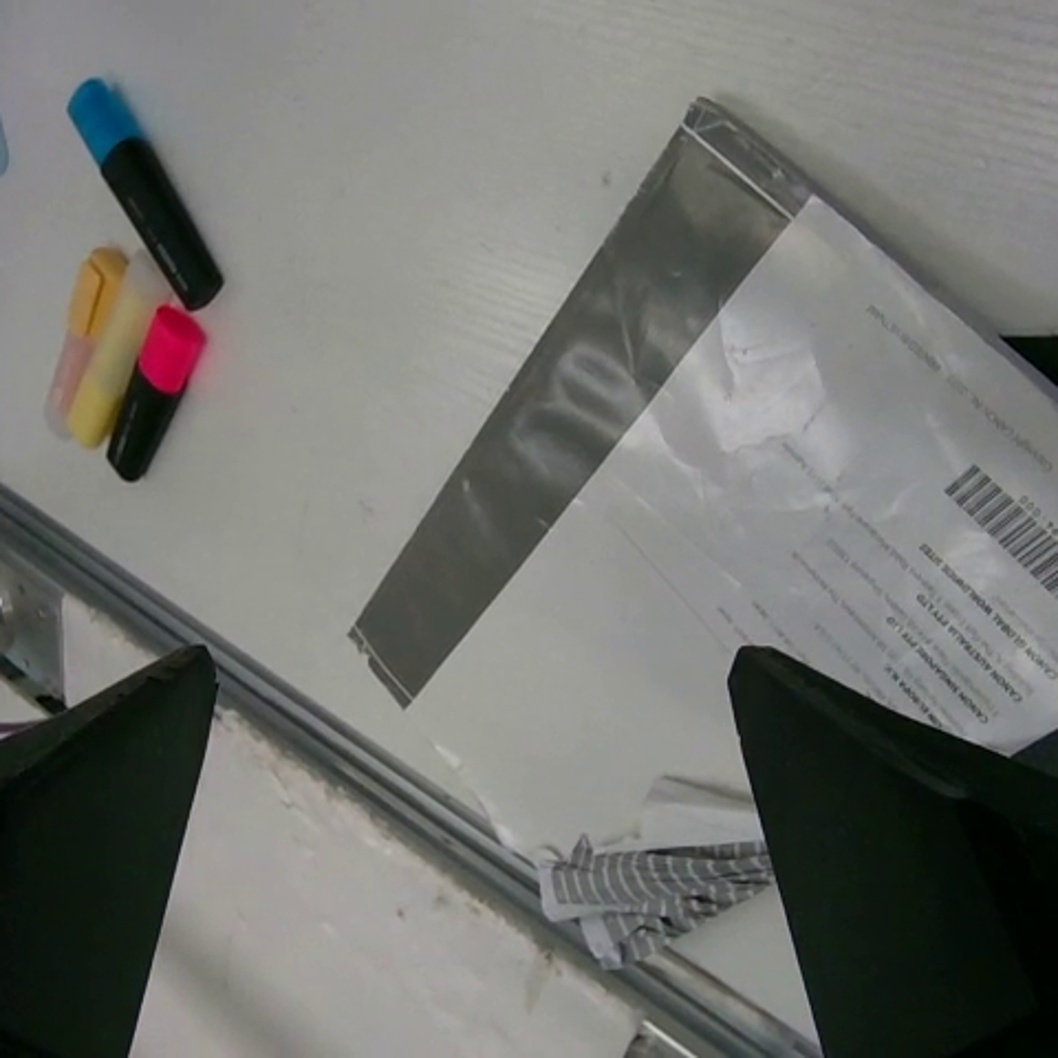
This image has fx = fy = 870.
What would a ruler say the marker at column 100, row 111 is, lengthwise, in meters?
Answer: 0.109 metres, roughly.
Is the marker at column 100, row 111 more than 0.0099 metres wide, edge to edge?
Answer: Yes
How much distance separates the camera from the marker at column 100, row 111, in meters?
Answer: That's 0.371 metres.
